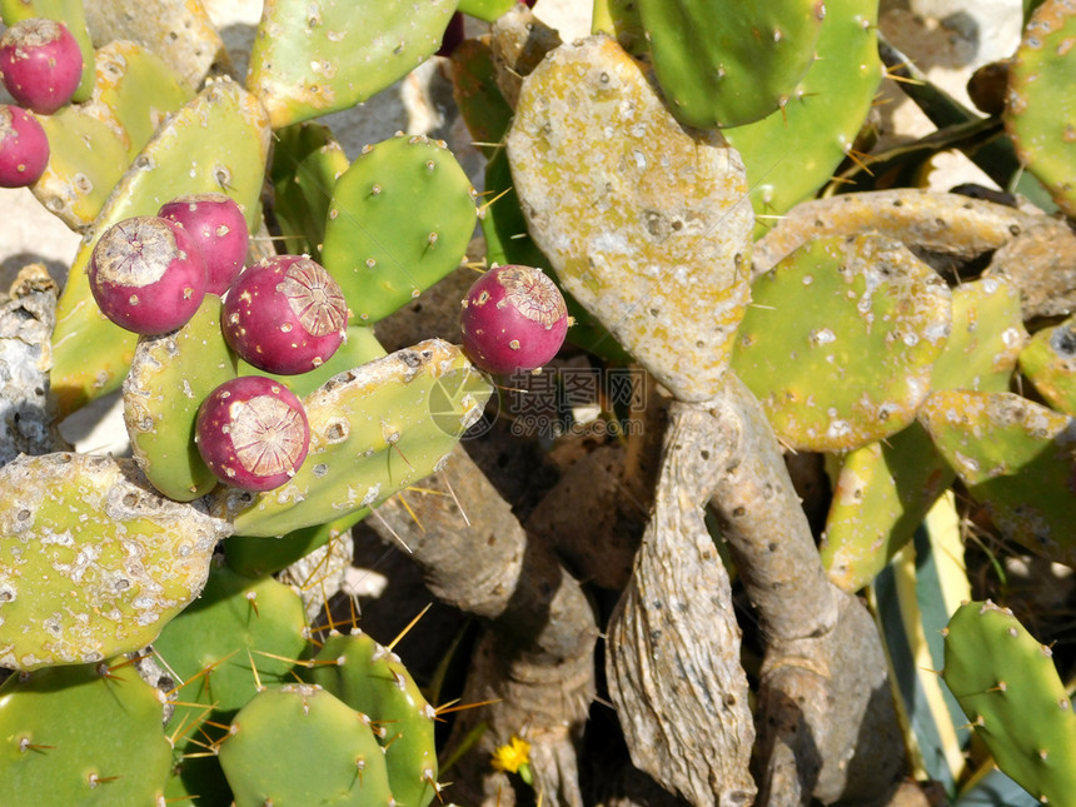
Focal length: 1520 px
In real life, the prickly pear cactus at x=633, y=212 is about 0.161 metres long.
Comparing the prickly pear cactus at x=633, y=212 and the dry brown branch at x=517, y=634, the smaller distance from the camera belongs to the prickly pear cactus.
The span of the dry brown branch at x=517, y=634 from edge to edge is 0.055 metres.
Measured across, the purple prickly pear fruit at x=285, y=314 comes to 0.041 metres.
